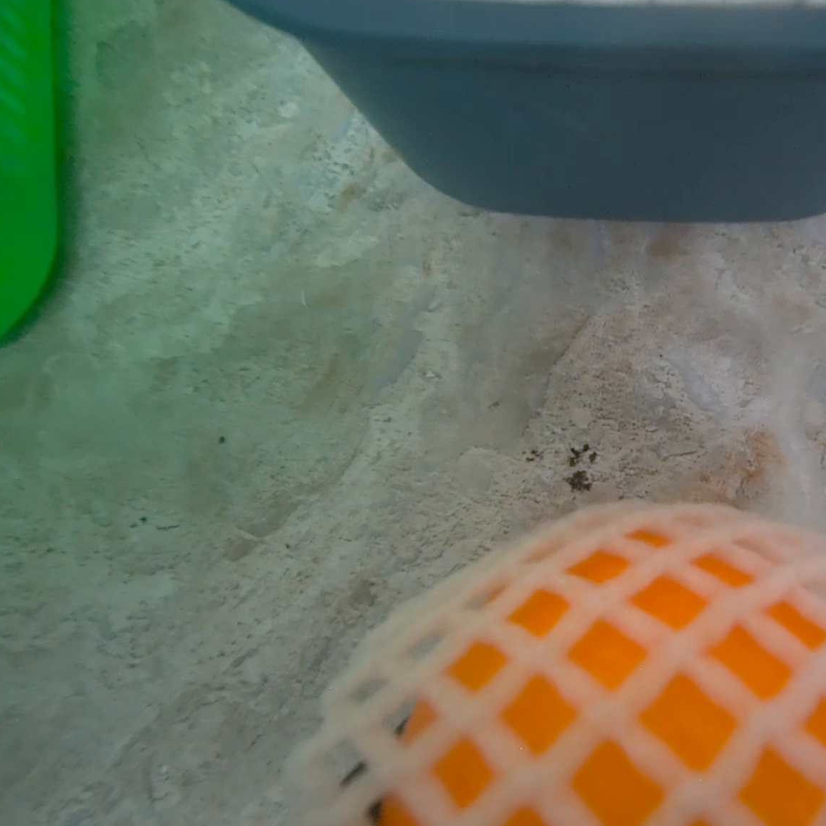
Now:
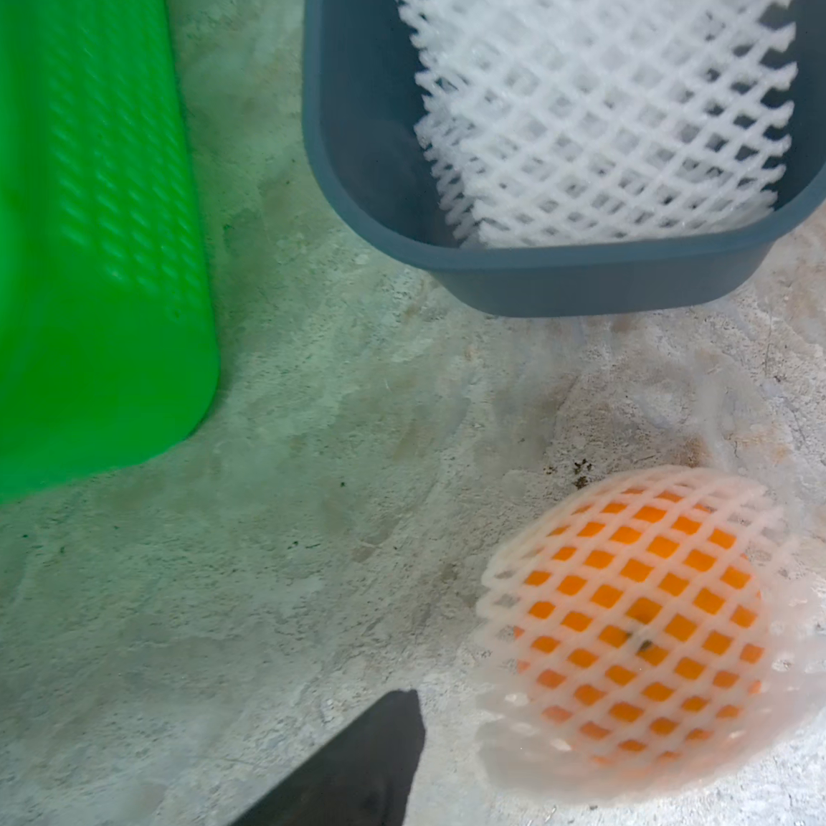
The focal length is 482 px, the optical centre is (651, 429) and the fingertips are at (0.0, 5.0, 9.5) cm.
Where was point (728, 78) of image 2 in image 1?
out of view
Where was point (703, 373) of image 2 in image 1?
[782, 333]
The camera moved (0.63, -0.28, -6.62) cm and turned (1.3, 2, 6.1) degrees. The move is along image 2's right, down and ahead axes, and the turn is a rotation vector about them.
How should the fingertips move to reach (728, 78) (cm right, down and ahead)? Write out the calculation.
Match in image 1: out of view, so can't triangulate
Estimated depth ≈ 14.0 cm
Right of the camera ≈ 2.2 cm
Down from the camera ≈ -9.6 cm
From the fingertips = (right, down, depth) − fingertips = (2.2, -9.6, 14.0) − (0.0, 5.0, 9.5) = (2.2, -14.6, 4.5) cm
Between the fingers? no
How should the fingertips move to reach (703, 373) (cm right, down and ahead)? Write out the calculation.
Match in image 1: (782, 333)
Lens distortion: small
Without the rotation = (782, 333) rotated by (-1.3, -2, -6.1) degrees = (753, 333)
Disparity in x = 753 − 703 = 50 px
Pixels from centre = 753 − 651 = 102 px
Depth = (focal length × move right − pixels from centre × move ahead) / disparity = (482 × 0.63 − 102 × (-6.62)) / 50 = (303.66 − (-675.24)) / 50 = 978.9 / 50 = 19.6 cm
Right of the camera ≈ 2.1 cm
Down from the camera ≈ -2.1 cm
From the fingertips = (right, down, depth) − fingertips = (2.1, -2.1, 19.6) − (0.0, 5.0, 9.5) = (2.1, -7.1, 10.1) cm
Between the fingers? no
